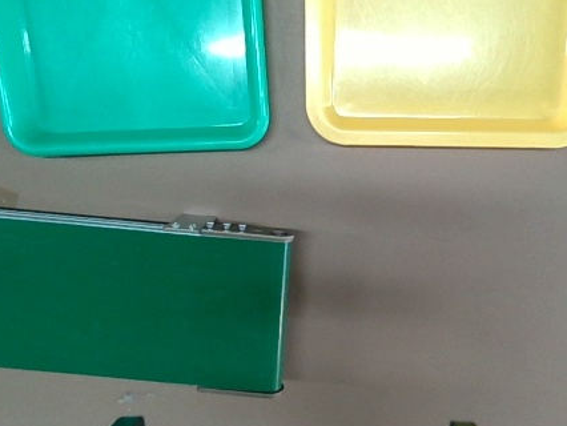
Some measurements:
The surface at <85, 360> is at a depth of 50 centimetres.
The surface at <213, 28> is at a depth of 50 centimetres.
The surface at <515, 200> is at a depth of 49 centimetres.
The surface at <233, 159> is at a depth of 52 centimetres.
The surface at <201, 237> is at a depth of 47 centimetres.
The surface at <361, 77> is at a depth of 49 centimetres.
